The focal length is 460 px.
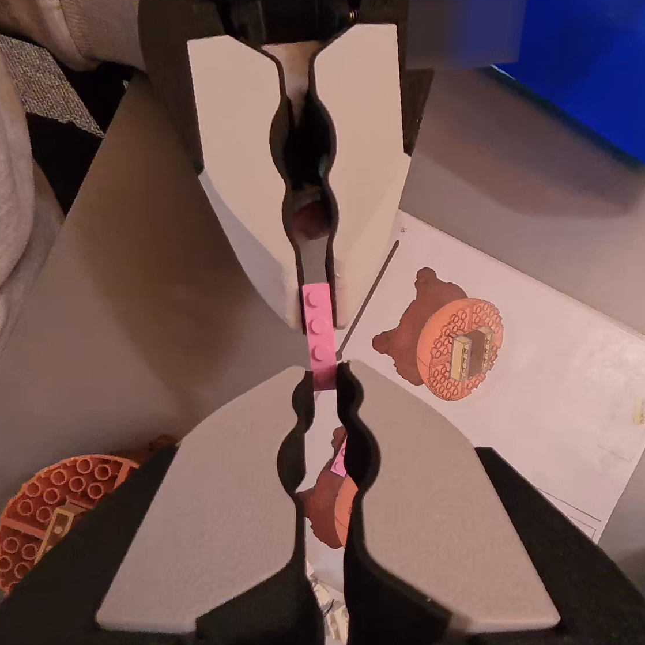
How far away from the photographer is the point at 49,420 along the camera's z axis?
0.798 ft

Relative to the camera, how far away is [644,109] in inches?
9.22

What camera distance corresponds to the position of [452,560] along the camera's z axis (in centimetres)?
6.5

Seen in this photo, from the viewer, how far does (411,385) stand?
0.804 ft

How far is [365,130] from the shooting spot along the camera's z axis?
0.155 metres

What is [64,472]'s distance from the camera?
0.185 meters

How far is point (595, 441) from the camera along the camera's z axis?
0.777ft

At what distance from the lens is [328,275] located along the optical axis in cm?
14.9

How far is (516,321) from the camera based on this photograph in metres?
0.251
